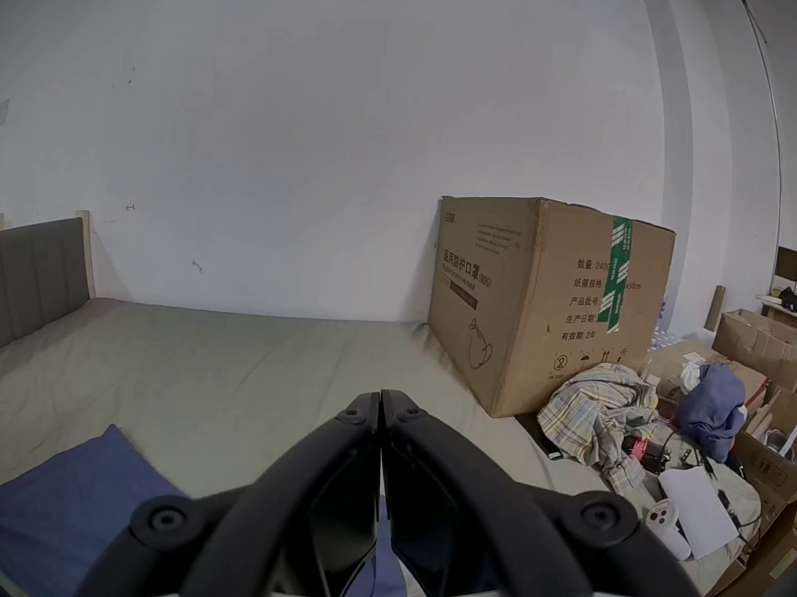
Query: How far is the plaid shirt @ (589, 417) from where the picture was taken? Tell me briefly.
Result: About 47.9 cm.
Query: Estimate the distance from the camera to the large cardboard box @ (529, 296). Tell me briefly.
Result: Looks like 56.6 cm.
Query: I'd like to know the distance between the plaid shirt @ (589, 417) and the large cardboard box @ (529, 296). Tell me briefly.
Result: Approximately 29.3 cm.
